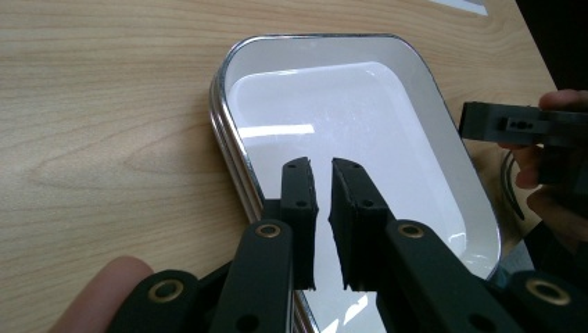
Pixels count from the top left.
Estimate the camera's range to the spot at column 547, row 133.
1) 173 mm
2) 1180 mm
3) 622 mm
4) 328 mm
1
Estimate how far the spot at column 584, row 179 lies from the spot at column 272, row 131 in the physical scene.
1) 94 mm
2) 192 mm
2
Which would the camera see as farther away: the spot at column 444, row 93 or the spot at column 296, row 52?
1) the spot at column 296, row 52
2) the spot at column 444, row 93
2
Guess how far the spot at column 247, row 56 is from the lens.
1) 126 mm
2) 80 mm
1
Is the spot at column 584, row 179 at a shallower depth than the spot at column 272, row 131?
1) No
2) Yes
1
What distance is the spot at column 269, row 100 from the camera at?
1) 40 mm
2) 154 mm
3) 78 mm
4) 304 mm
2
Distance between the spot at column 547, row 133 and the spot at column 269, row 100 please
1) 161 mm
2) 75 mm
1
